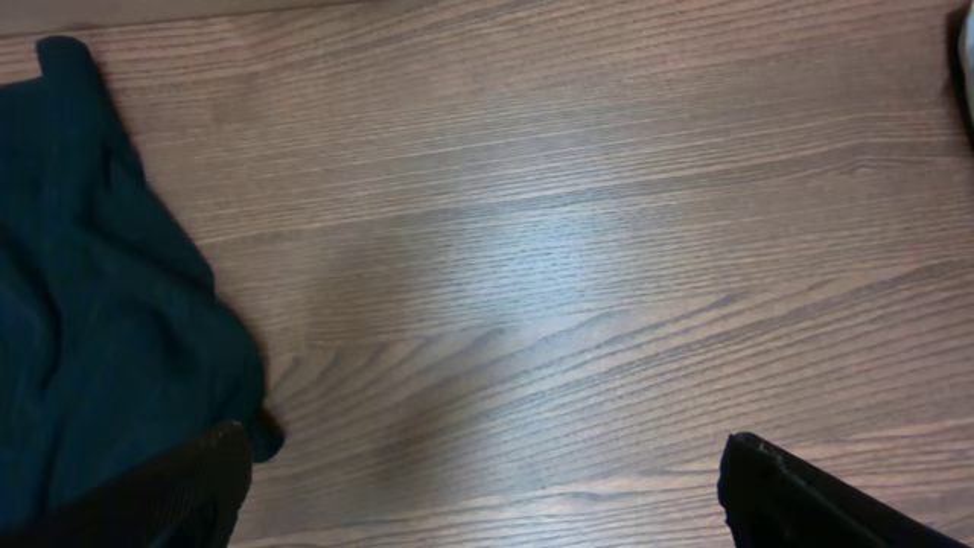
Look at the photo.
Tell me the sideways offset of the black garment at (130, 358) relative to the end effector. Answer in cm.
Answer:
left 23.0 centimetres
After a 40 centimetres push forward along its pointing axis, is the end effector still shy of the black garment at (130, 358)?
Answer:
no
